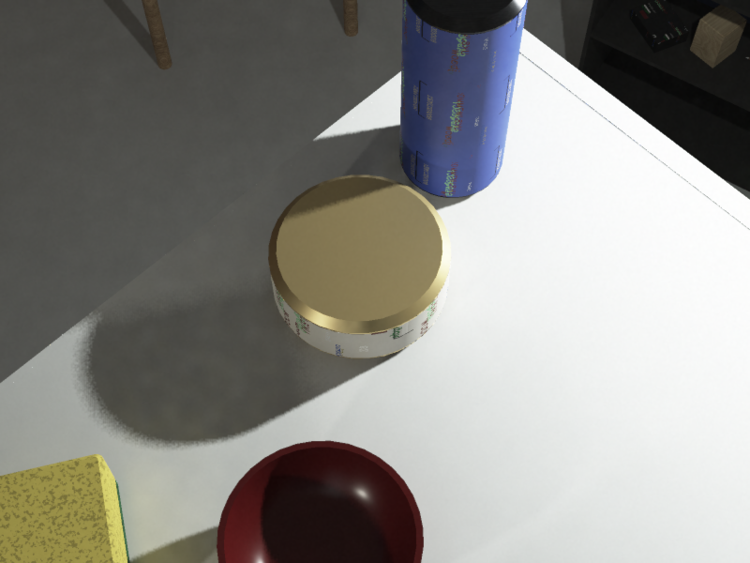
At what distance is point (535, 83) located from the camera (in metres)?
0.65

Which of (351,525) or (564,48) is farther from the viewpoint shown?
(564,48)

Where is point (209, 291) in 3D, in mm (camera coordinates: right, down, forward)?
(-80, 5, 594)

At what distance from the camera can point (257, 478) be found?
20.65 inches

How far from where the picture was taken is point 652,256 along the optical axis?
602 millimetres

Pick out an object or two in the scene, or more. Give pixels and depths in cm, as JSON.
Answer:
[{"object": "can", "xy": [360, 266], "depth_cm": 56.0}]

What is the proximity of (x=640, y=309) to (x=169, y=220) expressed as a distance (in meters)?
1.76

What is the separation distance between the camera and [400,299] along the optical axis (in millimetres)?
551

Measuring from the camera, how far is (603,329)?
1.911ft

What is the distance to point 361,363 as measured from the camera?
0.57m

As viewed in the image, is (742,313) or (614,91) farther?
(614,91)

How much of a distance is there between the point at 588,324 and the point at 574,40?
6.465 ft

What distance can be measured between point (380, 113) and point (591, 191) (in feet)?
0.39

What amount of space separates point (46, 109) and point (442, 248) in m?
1.97

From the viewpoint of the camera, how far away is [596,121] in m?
0.64

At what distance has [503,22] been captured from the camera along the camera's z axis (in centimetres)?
50.5

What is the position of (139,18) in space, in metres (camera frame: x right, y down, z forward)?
(-0.482, -0.537, 2.499)

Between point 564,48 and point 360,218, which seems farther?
point 564,48
